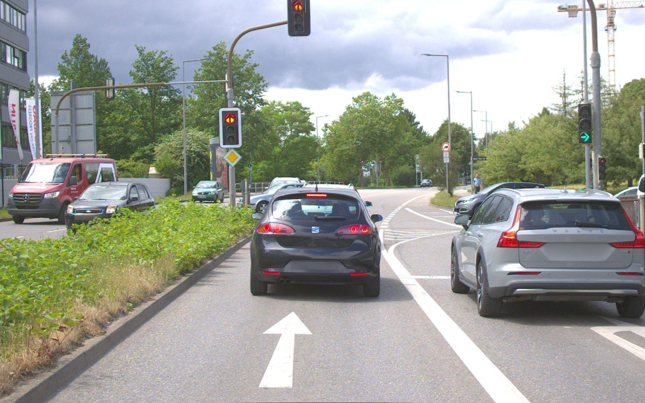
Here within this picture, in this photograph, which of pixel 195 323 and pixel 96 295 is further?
pixel 195 323

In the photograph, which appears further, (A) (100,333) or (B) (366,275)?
(B) (366,275)

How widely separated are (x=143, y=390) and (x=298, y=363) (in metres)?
1.75

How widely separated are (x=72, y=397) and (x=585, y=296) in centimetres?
584

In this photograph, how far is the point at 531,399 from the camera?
8.50 meters

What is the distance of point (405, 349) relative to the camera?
35.5 ft

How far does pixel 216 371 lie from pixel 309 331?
8.77 ft

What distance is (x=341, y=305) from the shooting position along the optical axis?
14.7 m

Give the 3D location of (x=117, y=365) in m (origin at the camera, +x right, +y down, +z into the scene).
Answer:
(-1.69, 1.40, 9.61)

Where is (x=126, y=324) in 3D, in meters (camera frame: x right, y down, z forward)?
(-1.92, 1.25, 11.36)

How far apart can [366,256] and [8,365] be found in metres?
7.14

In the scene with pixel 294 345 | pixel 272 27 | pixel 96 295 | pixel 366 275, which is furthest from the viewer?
pixel 272 27

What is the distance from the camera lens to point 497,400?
8369mm

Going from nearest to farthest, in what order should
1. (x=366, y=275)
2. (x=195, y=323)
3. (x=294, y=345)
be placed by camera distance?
(x=294, y=345)
(x=195, y=323)
(x=366, y=275)

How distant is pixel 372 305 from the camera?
584 inches

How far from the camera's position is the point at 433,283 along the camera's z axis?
18.0 metres

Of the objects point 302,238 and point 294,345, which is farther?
point 302,238

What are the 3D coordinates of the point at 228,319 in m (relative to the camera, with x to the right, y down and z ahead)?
(-1.04, 1.38, 13.12)

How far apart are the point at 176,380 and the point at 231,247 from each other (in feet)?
40.7

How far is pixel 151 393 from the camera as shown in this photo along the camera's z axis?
845cm

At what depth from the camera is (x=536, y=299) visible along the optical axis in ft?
39.3

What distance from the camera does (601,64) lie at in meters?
23.3

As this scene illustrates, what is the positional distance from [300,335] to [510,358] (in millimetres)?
2310
